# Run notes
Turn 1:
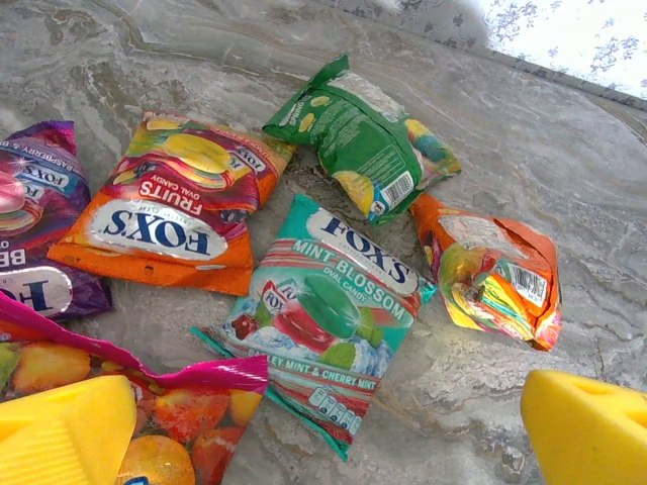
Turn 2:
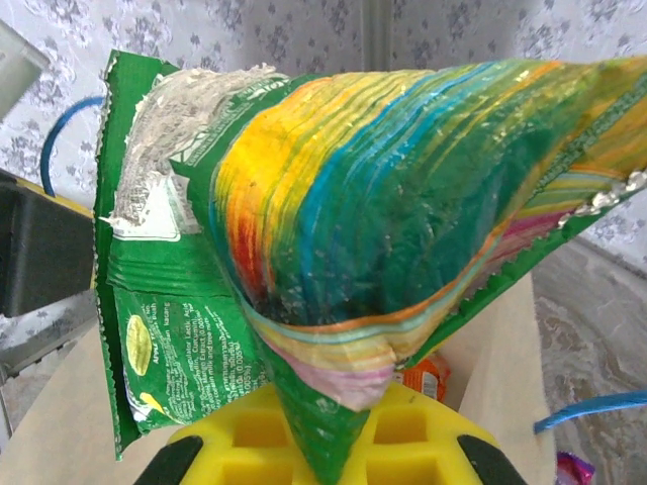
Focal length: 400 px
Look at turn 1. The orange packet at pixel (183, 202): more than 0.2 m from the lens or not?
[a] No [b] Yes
[b]

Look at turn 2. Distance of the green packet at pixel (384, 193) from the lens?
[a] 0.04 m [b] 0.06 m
[b]

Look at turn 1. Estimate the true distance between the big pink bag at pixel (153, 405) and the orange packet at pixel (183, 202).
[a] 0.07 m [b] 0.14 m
[b]

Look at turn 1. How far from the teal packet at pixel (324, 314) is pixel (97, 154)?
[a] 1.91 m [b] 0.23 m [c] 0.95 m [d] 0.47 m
[b]

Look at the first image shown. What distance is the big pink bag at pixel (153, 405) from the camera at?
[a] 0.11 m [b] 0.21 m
[b]

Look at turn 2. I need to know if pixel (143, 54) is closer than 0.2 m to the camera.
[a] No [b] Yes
[a]

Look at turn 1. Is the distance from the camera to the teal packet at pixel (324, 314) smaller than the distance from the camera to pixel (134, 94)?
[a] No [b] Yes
[b]

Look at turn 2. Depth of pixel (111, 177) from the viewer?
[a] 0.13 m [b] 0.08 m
[a]

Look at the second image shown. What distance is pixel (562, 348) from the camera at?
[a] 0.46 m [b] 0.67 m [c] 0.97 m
[a]

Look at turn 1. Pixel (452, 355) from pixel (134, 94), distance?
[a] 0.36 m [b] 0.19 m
[a]

